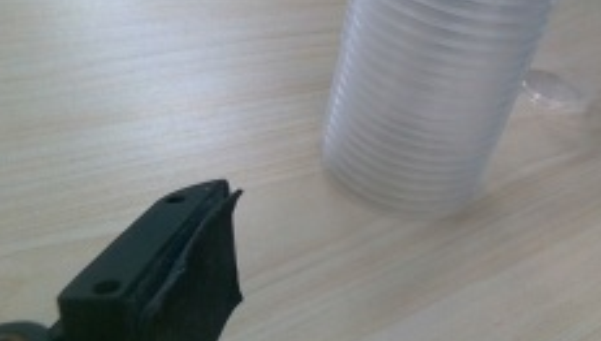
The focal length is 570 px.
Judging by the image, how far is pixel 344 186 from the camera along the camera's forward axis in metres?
0.225

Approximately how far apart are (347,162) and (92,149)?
9.8 centimetres

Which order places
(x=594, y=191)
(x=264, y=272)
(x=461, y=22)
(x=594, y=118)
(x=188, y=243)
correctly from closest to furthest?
(x=188, y=243), (x=461, y=22), (x=264, y=272), (x=594, y=191), (x=594, y=118)

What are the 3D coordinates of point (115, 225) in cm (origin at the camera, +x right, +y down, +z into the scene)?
(-6.2, 1.9, 20.2)

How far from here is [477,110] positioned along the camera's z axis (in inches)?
7.52

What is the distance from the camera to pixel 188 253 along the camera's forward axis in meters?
0.081

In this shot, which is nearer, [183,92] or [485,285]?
[485,285]

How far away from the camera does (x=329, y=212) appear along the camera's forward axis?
0.219 meters

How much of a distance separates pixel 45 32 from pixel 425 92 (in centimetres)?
19.7

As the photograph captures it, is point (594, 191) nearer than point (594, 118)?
Yes

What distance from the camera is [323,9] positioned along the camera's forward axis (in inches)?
14.14

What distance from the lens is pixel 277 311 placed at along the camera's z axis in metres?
0.182

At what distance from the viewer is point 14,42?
28.0cm

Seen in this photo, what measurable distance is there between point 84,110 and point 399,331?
0.519 feet

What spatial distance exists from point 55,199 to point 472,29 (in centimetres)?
15.2

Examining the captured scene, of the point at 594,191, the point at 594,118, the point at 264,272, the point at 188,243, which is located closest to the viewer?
the point at 188,243

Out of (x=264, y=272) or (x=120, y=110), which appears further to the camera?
(x=120, y=110)

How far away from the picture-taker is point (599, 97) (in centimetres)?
32.3

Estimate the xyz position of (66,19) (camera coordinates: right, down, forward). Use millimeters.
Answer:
(-116, -76, 303)

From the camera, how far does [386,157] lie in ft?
0.675

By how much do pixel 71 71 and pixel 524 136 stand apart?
0.712 feet

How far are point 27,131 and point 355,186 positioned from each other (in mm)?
128

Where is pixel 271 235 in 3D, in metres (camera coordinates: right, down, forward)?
(-0.009, 0.023, 0.207)
